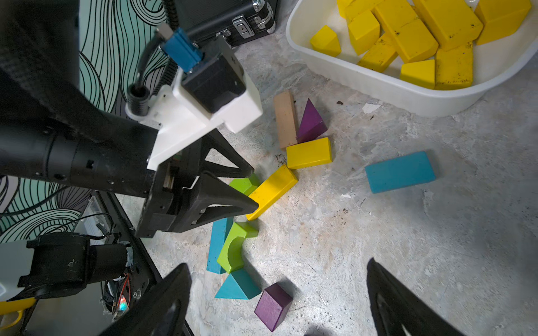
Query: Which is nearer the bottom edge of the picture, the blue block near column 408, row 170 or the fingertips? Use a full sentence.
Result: The fingertips are nearer the bottom of the picture than the blue block near column 408, row 170.
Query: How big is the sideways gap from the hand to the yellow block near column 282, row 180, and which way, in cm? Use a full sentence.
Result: Taken left-right from the claw, the yellow block near column 282, row 180 is located 1.1 centimetres to the right.
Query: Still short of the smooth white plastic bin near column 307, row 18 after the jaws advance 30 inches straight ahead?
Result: No.
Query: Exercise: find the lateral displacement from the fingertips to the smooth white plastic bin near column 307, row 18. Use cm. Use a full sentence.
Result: Lining my fingers up with the smooth white plastic bin near column 307, row 18 takes a sideways move of 4.6 centimetres to the right.
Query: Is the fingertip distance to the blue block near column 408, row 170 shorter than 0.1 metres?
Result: No.
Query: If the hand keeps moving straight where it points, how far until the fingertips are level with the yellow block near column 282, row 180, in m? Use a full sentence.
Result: Looking down the gripper's axis, the fingertips are behind the yellow block near column 282, row 180 by 0.167 metres.
